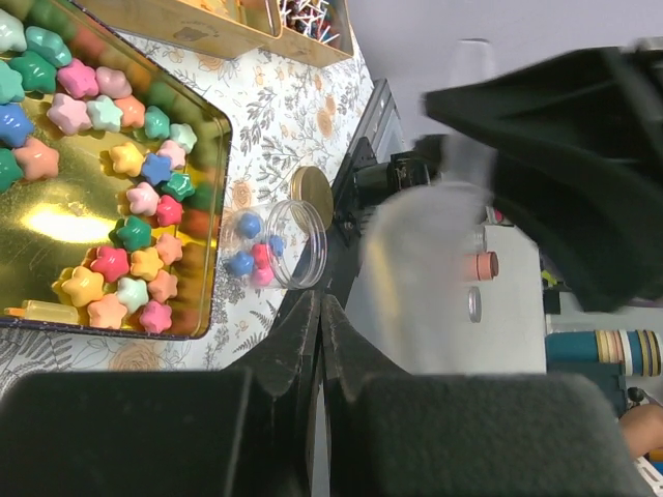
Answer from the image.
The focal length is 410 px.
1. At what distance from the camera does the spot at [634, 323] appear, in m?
roughly 2.488 m
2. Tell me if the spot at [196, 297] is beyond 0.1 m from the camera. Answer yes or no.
yes
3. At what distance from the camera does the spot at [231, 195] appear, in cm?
roughly 38.7 cm
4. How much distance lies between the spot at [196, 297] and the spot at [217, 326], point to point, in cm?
roughly 7.3 cm
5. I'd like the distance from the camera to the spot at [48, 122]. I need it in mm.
roughly 241 mm
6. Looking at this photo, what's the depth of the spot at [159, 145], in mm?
roughly 307 mm
